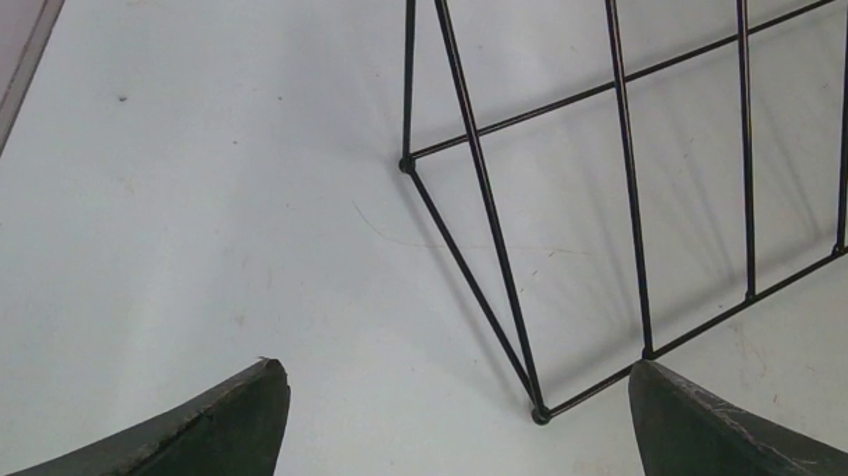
Is the rack @ (x=542, y=411) within a radius of 0.1 m around the gripper fingertips? Answer: no
